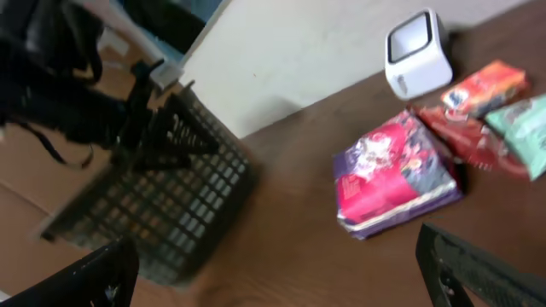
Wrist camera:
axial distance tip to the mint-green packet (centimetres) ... 17.3
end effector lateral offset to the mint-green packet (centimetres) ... right by 22.8
